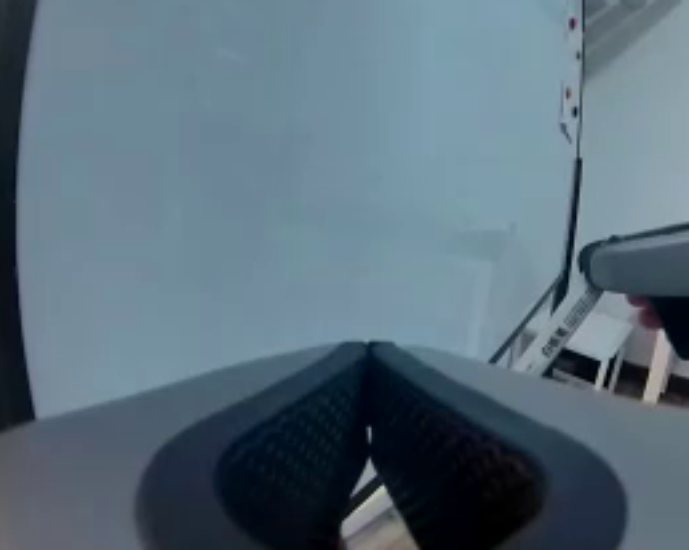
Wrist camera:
- For this image, determine the depth of the spot at pixel (255, 153).
A) 10.9 cm B) 17.9 cm
- B) 17.9 cm
- If you measured from the camera, would the spot at pixel (519, 246) or the spot at pixel (519, 420) be closer?
A) the spot at pixel (519, 420) B) the spot at pixel (519, 246)
- A) the spot at pixel (519, 420)
- does the camera sit more than 5.5 cm from the spot at pixel (38, 129)
A) No B) Yes
- B) Yes
